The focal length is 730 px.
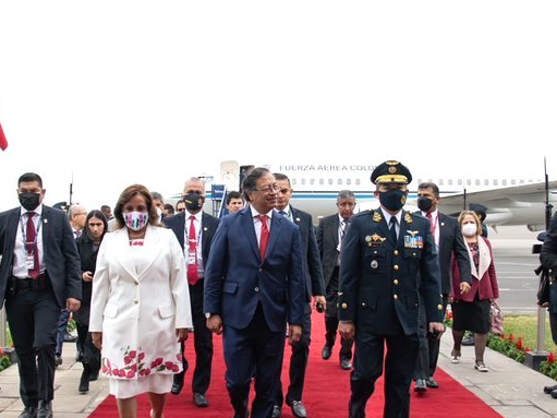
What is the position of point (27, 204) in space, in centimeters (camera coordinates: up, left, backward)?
(4, 216, -618)

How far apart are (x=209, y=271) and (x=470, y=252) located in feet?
13.8

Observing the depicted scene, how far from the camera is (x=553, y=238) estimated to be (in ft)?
17.7

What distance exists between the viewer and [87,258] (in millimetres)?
8138

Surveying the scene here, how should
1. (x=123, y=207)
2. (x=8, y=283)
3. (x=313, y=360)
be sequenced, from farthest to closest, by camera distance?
(x=313, y=360), (x=8, y=283), (x=123, y=207)

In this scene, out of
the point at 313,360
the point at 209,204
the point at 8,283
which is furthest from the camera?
the point at 209,204

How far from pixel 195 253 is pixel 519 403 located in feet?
11.4

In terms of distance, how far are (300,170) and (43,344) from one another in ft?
81.0

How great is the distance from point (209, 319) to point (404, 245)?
4.94 feet

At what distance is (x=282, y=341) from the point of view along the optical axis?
17.5 feet

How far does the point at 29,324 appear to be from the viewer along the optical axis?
612 cm

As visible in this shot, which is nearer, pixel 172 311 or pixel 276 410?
pixel 172 311

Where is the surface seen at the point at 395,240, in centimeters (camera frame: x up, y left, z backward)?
(-23, -84, -529)

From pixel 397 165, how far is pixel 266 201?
101cm

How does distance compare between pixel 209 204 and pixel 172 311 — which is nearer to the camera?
pixel 172 311

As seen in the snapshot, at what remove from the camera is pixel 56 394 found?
7.17 meters

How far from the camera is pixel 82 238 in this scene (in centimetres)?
817

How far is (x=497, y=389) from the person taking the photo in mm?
7502

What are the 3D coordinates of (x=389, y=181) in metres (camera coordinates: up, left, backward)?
(0.20, -0.81, -5.34)

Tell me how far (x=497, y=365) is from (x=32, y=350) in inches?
214

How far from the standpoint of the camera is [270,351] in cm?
523

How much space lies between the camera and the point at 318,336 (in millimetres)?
11113
